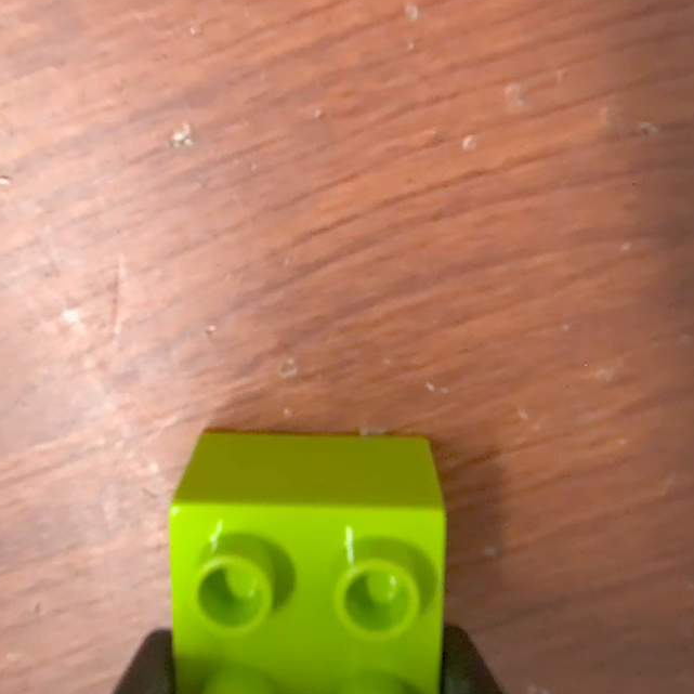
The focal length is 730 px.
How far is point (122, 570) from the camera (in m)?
0.105
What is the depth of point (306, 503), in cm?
8.4
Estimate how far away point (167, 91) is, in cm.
9.2
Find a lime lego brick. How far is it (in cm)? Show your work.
Location: (306, 521)
Edges: (177, 676), (437, 676)
Size in the image = 437 - 177 = 260 px
Actual size ≈ 3.1 cm
Depth = focal length * actual size / size in the image = 730 * 3.1 / 260 = 8.7 cm
